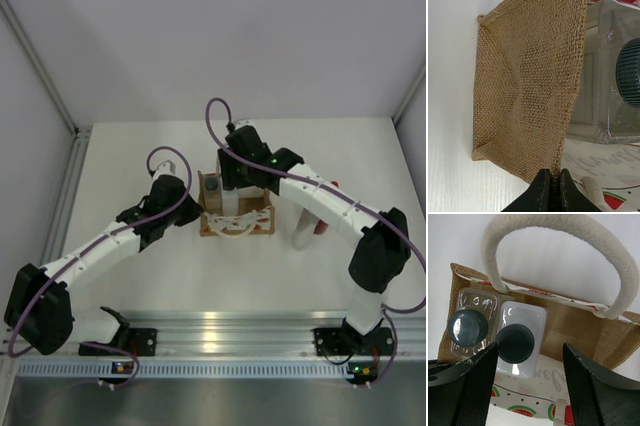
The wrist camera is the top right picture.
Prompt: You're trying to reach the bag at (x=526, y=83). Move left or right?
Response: left

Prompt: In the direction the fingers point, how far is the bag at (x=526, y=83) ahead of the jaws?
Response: 2.4 inches

